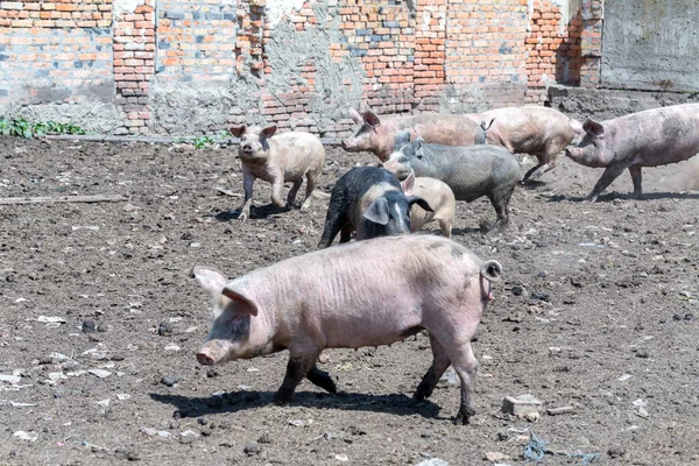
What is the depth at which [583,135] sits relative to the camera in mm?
20904

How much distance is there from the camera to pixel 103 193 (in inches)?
715

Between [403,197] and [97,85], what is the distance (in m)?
10.3

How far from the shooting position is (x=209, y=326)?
12064 millimetres

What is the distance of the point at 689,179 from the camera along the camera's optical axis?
2193 centimetres

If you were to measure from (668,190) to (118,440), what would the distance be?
1386 centimetres

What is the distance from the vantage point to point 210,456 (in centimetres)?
859

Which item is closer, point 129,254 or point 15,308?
point 15,308

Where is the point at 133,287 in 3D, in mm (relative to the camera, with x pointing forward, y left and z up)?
(13510, 1590, -399)

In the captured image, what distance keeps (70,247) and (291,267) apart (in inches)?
222

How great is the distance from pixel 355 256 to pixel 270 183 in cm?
867

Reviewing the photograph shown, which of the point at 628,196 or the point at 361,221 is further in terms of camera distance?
the point at 628,196

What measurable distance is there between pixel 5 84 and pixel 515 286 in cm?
958

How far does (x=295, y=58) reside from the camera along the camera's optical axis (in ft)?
80.1

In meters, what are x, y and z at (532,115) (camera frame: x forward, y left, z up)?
(22.04, -2.20, 1.40)

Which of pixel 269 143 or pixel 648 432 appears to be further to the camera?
pixel 269 143

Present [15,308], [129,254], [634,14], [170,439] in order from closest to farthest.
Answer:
1. [170,439]
2. [15,308]
3. [129,254]
4. [634,14]

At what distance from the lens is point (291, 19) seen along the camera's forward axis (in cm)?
2418

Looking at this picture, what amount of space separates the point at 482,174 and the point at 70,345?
6680mm

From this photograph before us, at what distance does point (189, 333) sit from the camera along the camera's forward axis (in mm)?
11842

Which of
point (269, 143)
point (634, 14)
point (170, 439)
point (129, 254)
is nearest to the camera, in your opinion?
point (170, 439)

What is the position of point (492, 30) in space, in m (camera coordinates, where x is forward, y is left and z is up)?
(26.85, -2.09, 2.95)

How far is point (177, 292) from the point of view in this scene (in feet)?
43.6
